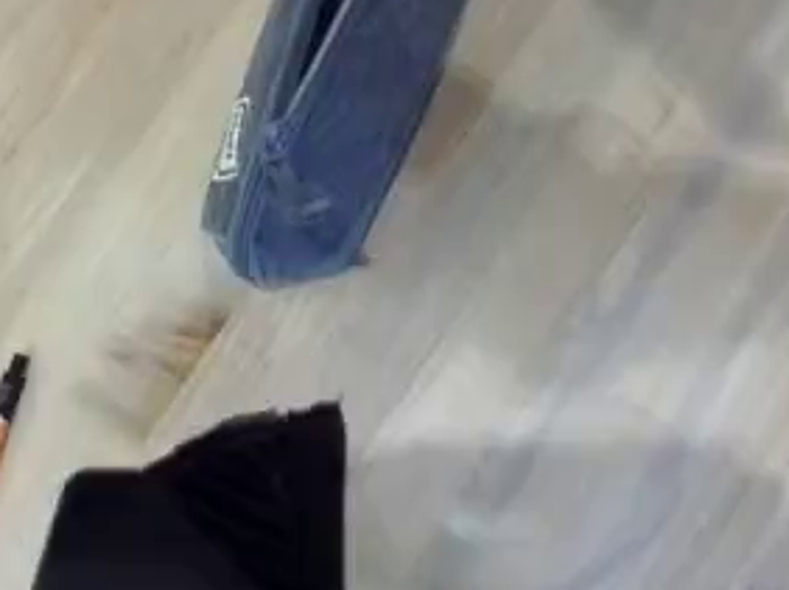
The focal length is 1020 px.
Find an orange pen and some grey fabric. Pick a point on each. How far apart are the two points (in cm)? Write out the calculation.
Orange pen: at (4, 401), depth ≈ 49.0 cm
Grey fabric: at (328, 110), depth ≈ 41.0 cm
Gap in the image plane ≈ 19.9 cm
Depth gap = 49.0 − 41.0 = 8.0 cm
Distance = √(gap in the image plane² + depth gap²) = √(19.9² + 8.0²) = 21.4 cm
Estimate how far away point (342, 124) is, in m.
0.418
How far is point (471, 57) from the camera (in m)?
0.495
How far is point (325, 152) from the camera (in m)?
0.419
